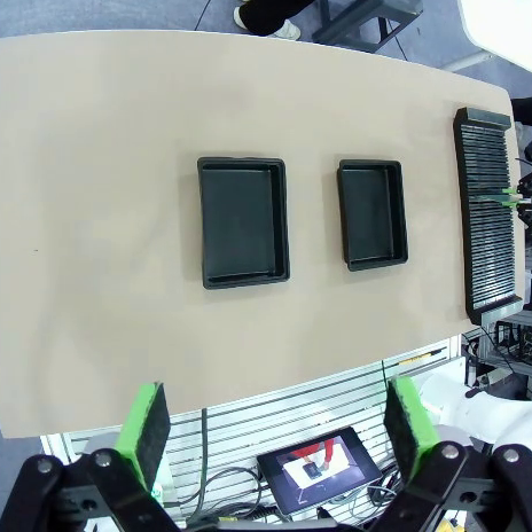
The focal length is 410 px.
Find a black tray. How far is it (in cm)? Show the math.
Location: (242, 190)
Edge pixels: (241, 158), (246, 284)
Apparent size = √((246 - 241)² + (284 - 158)²) = 126 px
True size ≈ 18.9 cm
Depth = focal length × true size / apparent size = 410 × 18.9 / 126 = 61.5 cm
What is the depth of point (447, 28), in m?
2.034
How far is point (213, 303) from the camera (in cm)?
62.4
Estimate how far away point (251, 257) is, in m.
0.643
